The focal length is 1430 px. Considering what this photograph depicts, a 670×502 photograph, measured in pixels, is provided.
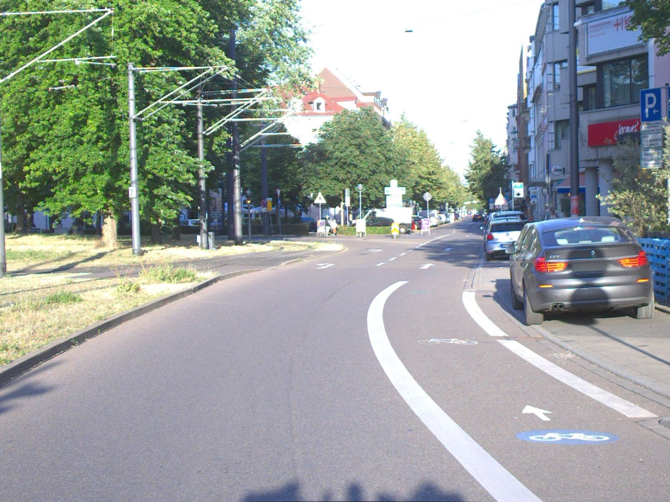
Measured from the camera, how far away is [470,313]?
76.2 ft

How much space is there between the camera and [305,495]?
8138 millimetres

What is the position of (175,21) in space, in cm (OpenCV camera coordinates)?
(-607, -869, 5457)

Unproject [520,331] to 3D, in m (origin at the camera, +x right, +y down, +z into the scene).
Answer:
(2.60, 1.12, 20.08)

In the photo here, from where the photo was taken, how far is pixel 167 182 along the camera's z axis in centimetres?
5683

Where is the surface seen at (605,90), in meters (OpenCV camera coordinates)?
(13.08, -7.71, 69.31)

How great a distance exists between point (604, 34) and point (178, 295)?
36576 mm

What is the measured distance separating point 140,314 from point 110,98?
34.6 metres

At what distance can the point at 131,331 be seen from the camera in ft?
62.9

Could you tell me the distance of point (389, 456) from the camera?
9482mm

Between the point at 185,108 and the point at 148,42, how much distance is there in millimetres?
3166

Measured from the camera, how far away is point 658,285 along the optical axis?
20.4 m

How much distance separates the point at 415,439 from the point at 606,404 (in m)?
2.63

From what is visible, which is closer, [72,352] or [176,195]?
[72,352]

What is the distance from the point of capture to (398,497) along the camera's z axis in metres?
8.05

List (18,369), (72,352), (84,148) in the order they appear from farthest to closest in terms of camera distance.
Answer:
(84,148) → (72,352) → (18,369)

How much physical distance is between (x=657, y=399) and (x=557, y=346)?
5395mm

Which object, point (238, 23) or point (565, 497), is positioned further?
point (238, 23)

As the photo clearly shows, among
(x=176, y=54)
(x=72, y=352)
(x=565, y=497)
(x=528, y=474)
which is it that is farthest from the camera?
(x=176, y=54)

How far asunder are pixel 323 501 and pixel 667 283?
59.4 ft

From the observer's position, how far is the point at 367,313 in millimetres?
23190

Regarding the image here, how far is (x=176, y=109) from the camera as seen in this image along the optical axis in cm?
5638

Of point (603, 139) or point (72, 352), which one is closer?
point (72, 352)
